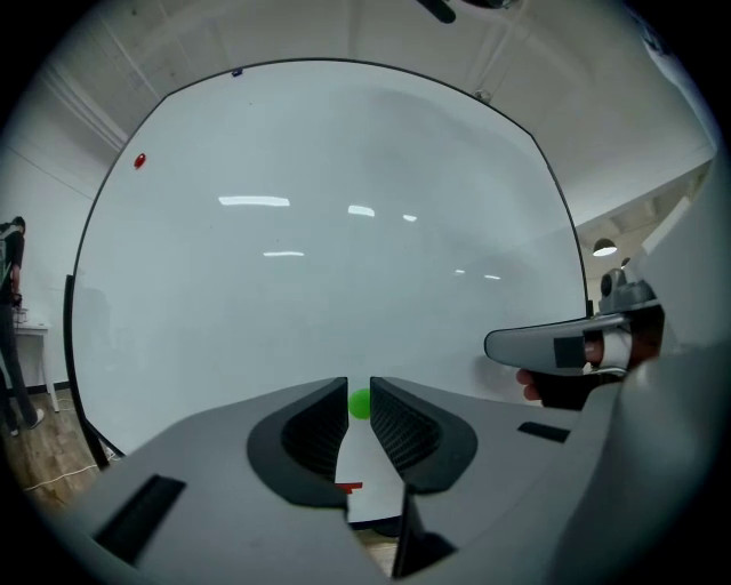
[INFO] distance camera to the spot at column 265, row 217: 151 millimetres
[INFO] real distance the spot at column 408, row 235 to the spot at column 241, row 295: 175 millimetres
[INFO] the spot at column 489, row 216 distance from the spot at column 431, row 298: 155 millimetres
